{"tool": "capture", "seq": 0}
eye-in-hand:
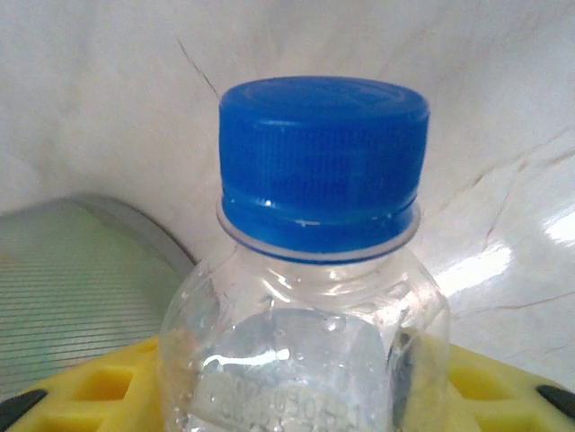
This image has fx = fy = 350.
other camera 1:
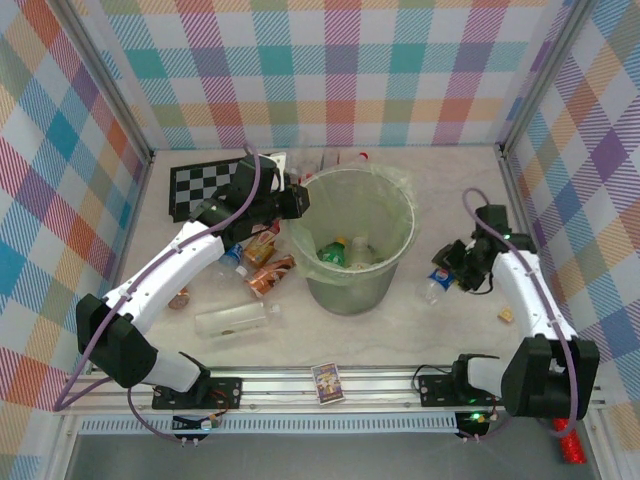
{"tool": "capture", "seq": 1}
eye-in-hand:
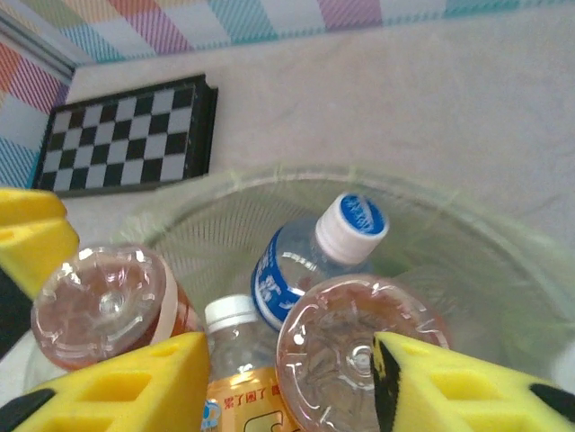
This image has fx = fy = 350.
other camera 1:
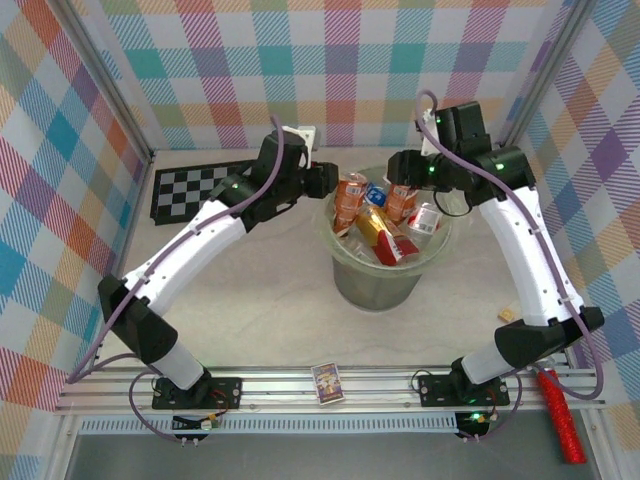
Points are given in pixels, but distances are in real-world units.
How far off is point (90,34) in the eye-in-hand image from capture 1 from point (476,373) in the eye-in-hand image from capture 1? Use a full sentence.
The actual distance between point (476,373) in the eye-in-hand image from capture 1 and point (90,34) in the eye-in-hand image from capture 1 is close to 83.4 centimetres.
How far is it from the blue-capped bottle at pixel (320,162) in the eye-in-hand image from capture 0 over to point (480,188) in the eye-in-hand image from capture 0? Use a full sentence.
The segment joining the blue-capped bottle at pixel (320,162) in the eye-in-hand image from capture 0 and point (480,188) in the eye-in-hand image from capture 0 has a length of 12.6 centimetres.
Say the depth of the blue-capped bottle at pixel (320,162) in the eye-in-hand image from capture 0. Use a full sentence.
Along the camera's viewing axis, the blue-capped bottle at pixel (320,162) in the eye-in-hand image from capture 0 is 6.5 centimetres out.
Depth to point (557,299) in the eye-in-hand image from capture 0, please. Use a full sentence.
Looking through the camera, point (557,299) in the eye-in-hand image from capture 0 is about 16.3 centimetres away.
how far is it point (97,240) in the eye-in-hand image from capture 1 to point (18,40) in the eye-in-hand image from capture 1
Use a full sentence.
The distance separating point (97,240) in the eye-in-hand image from capture 1 and point (18,40) in the eye-in-hand image from capture 1 is roughly 45.3 centimetres.
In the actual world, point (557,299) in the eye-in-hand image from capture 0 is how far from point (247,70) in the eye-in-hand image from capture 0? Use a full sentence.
Point (557,299) in the eye-in-hand image from capture 0 and point (247,70) in the eye-in-hand image from capture 0 sit about 18.7 centimetres from each other.
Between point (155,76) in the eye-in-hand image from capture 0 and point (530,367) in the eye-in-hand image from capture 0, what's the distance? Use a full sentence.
In the real scene, point (155,76) in the eye-in-hand image from capture 0 and point (530,367) in the eye-in-hand image from capture 0 are separated by 25.8 centimetres, point to point.
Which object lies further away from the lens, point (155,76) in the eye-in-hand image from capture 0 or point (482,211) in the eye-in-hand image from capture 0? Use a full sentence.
Of the pair point (155,76) in the eye-in-hand image from capture 0 and point (482,211) in the eye-in-hand image from capture 0, the one farther out is point (155,76) in the eye-in-hand image from capture 0.
